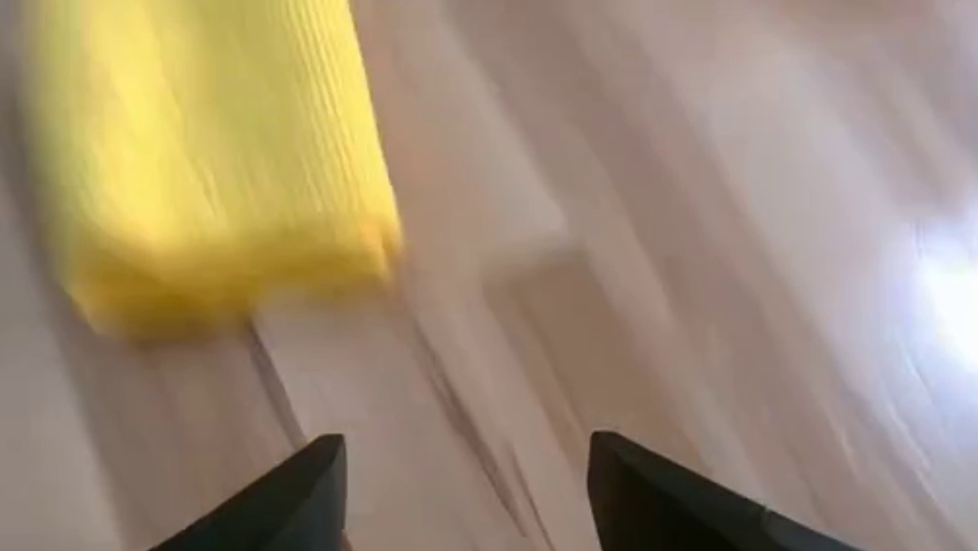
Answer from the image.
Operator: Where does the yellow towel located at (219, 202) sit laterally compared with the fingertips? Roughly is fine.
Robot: 52 mm left, more or less.
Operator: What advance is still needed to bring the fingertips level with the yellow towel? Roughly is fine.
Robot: Something like 43 mm.
